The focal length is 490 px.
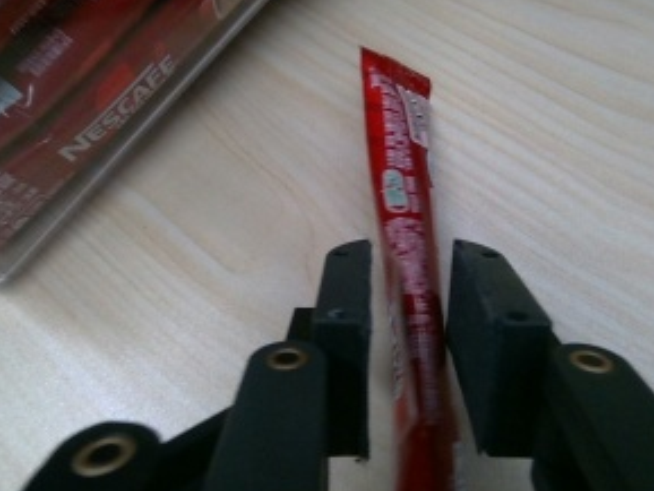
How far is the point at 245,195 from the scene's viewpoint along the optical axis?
145mm

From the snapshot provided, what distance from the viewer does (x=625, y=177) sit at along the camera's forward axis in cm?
13.4

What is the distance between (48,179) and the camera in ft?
0.43

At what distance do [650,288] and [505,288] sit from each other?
0.07m

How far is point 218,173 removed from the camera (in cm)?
14.9

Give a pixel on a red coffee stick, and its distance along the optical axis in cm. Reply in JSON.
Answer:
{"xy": [399, 143], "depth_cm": 11.0}

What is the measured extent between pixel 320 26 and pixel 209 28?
46 mm

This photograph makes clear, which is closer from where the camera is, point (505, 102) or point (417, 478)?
point (417, 478)

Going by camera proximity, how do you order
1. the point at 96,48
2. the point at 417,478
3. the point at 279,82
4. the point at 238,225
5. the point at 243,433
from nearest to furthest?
the point at 243,433
the point at 417,478
the point at 96,48
the point at 238,225
the point at 279,82

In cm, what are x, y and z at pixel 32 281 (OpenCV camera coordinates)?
(-8.0, 1.0, 14.0)

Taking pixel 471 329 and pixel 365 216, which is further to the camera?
pixel 365 216

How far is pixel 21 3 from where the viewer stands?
0.339 ft

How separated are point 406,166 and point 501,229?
0.04 m

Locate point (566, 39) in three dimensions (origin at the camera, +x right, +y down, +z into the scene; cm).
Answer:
(8.1, -6.9, 15.9)

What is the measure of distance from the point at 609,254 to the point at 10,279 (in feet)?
0.54

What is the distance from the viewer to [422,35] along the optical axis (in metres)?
0.17

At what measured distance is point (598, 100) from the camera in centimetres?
14.7

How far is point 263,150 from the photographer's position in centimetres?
15.1
